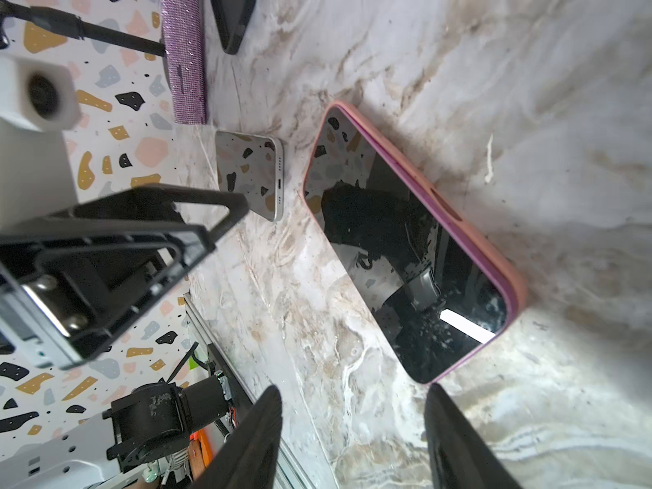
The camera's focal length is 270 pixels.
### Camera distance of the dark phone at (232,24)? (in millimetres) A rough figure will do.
around 258 millimetres

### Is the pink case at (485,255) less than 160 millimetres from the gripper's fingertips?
yes

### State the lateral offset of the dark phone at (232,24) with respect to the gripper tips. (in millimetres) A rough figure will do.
110 millimetres to the left

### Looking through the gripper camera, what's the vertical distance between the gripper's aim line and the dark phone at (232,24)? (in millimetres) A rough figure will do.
143 millimetres up

